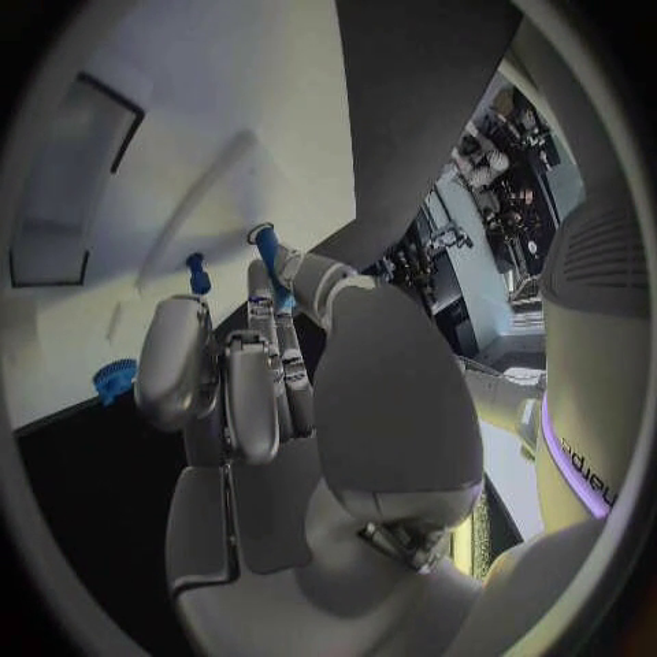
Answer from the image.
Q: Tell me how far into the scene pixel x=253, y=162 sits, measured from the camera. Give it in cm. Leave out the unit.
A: 7.9
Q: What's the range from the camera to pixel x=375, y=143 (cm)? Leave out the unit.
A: 11.5
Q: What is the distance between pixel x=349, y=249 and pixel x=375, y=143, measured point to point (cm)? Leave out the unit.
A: 21.5
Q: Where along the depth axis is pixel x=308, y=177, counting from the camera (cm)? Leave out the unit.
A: 11.3
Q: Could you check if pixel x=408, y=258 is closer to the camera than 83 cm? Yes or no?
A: Yes.
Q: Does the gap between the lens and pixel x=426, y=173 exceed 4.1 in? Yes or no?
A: Yes.
